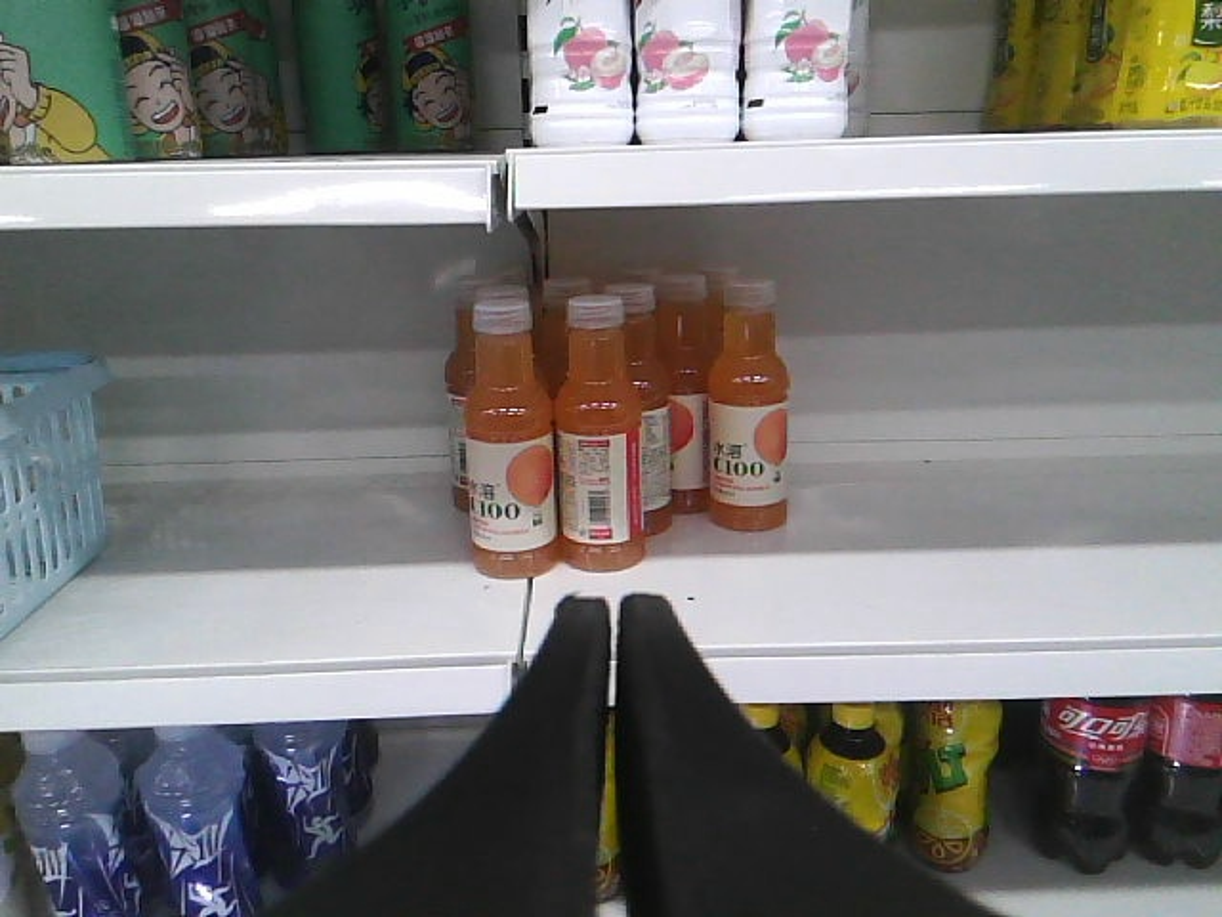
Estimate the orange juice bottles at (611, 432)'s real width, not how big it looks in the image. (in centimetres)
5.8
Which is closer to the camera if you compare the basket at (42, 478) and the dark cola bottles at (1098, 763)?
basket
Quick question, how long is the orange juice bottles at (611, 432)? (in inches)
7.8
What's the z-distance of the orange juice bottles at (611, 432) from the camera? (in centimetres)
65.5
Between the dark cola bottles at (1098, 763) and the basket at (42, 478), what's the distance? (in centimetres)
80.7
